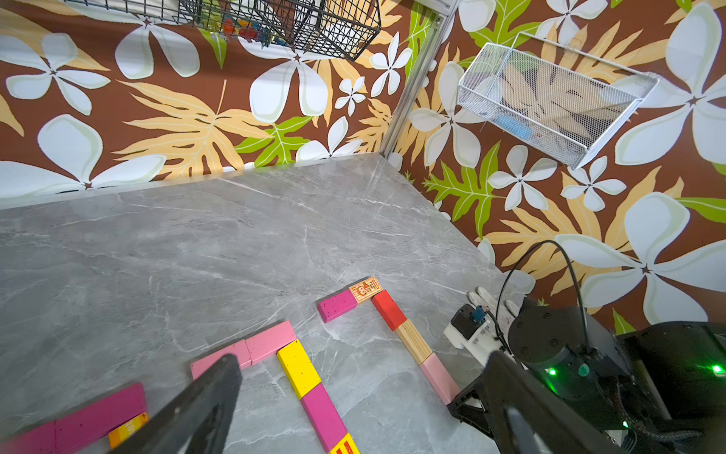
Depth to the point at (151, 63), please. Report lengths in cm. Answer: 37.3cm or so.
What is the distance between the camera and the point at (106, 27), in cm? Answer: 32.4cm.
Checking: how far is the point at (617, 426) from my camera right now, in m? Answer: Its depth is about 0.222m.
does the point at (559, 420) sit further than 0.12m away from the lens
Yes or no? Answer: no
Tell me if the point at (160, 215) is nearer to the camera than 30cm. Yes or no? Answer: no
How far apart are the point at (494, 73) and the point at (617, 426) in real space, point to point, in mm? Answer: The distance is about 626mm.
